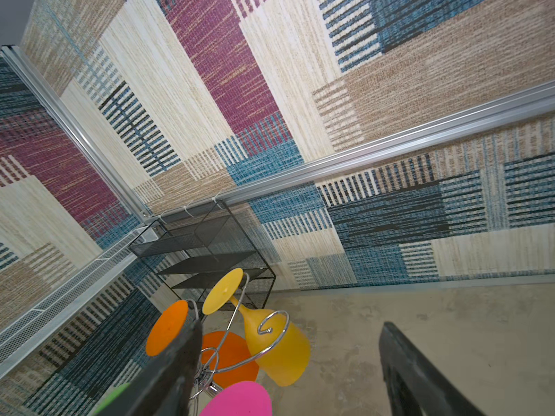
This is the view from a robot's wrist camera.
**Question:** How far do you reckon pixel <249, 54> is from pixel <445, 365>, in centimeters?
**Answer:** 66.9cm.

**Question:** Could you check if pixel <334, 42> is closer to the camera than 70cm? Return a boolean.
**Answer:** True

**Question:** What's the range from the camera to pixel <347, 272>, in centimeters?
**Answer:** 68.4cm.

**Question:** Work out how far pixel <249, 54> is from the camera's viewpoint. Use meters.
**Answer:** 0.453m.

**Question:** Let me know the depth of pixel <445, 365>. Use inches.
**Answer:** 16.7in.

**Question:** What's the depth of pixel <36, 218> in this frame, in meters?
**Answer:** 0.656m.

